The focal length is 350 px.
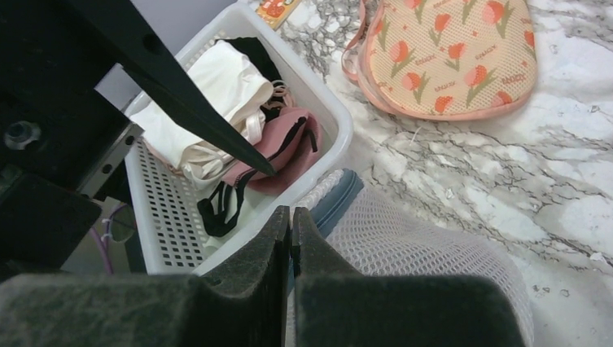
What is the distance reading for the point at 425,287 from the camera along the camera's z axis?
0.110ft

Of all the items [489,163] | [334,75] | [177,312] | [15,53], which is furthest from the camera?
[334,75]

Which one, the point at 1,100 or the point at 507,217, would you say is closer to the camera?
the point at 1,100

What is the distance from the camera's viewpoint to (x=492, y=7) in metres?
0.373

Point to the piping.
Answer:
(339, 199)

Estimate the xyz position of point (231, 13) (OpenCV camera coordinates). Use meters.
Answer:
(-0.108, -0.230, 0.503)

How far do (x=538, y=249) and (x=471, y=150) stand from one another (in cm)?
11.0

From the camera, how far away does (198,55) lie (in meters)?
0.530

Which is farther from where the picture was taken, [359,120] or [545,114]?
[359,120]

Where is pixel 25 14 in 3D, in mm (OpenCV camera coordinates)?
(-106, -60, 131)

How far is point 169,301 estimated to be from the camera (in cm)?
3.3

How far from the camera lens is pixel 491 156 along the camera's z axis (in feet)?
1.120

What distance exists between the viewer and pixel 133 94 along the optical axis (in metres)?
0.775

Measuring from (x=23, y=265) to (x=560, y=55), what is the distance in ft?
1.484

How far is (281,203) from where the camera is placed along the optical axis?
1.035 feet

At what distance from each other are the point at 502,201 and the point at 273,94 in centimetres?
30.0

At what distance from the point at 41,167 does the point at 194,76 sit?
14.26 inches

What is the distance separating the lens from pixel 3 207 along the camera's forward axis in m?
0.150
